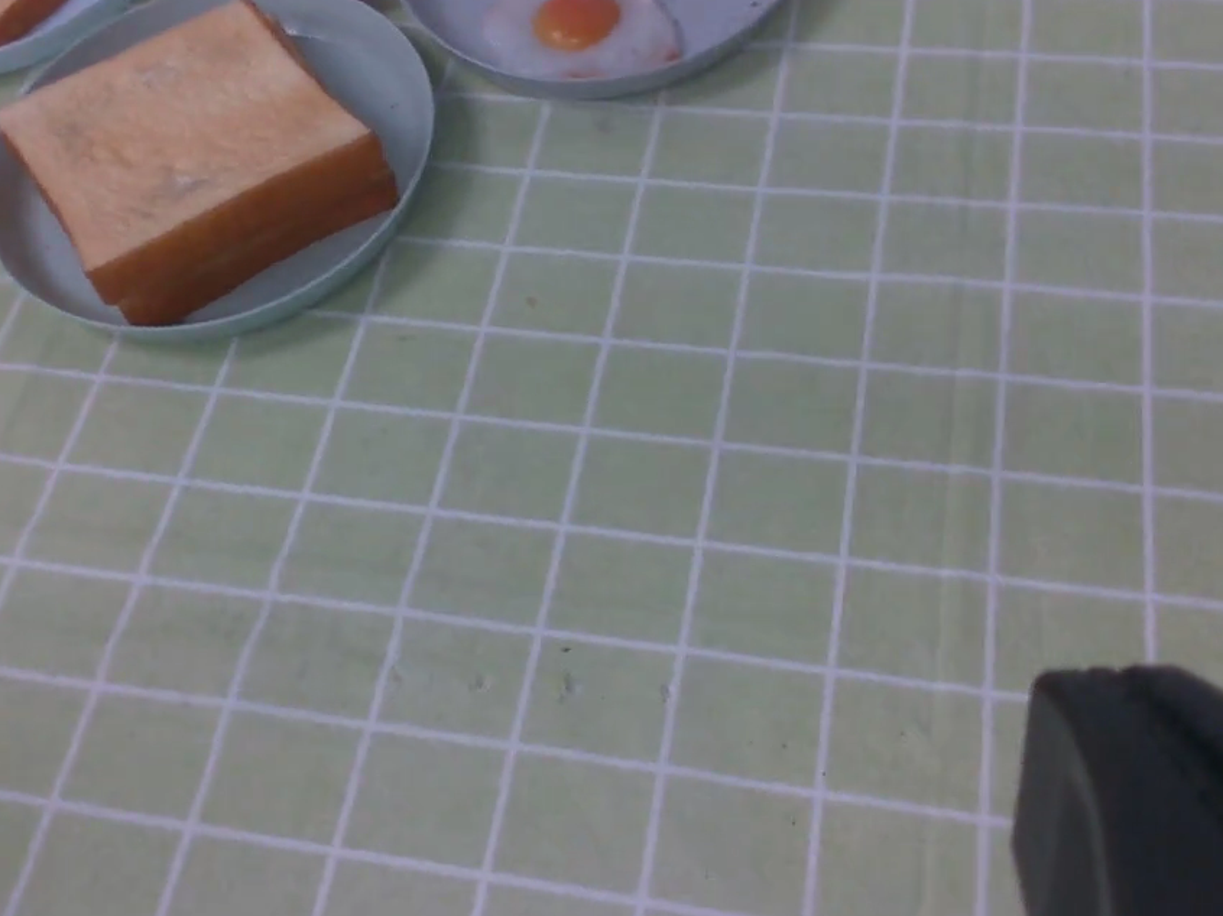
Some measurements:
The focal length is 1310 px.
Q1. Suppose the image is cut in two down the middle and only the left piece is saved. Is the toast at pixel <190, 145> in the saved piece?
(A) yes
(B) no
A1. (A)

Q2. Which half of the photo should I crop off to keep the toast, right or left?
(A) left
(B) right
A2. (B)

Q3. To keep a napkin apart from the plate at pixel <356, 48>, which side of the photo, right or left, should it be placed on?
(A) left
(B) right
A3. (B)

